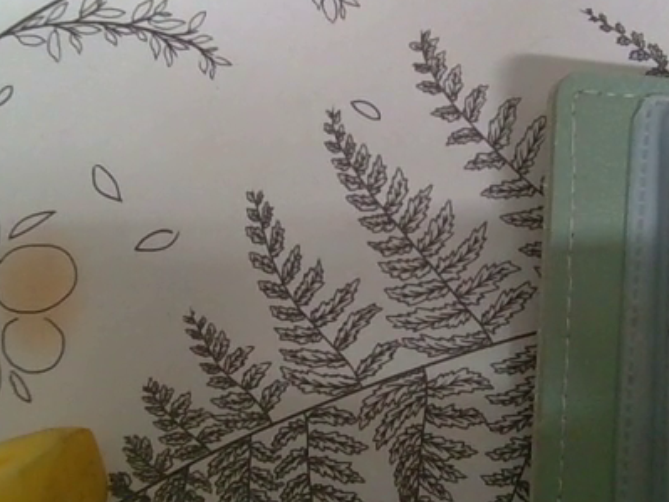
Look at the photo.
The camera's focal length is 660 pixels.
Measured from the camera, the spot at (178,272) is 4.2 inches away.
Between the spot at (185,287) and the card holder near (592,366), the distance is 2.5 inches.
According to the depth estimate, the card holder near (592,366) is 3.6 inches from the camera.
